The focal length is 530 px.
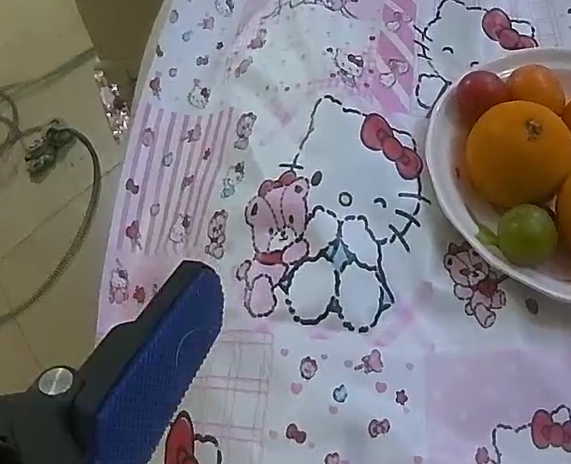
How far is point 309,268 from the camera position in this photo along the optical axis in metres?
0.264

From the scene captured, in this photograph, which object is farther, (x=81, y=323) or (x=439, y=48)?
(x=81, y=323)

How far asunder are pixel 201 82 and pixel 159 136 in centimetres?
5.2

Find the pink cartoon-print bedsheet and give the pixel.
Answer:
(405, 390)

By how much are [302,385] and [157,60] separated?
246 millimetres

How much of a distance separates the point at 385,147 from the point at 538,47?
140 millimetres

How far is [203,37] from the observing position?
38.0 centimetres

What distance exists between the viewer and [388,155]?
289 millimetres

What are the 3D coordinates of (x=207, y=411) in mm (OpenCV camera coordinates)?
(-41, 86, 243)

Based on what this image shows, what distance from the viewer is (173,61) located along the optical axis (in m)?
0.367

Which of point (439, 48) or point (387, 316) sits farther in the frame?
point (439, 48)

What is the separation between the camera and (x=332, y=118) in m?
0.302

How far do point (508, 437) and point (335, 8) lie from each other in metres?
0.306

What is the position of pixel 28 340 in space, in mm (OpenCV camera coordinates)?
(-464, 209, 849)

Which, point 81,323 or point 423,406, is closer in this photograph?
point 423,406

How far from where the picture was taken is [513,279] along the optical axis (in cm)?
25.6

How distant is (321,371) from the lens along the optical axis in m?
0.237

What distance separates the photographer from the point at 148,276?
322 millimetres
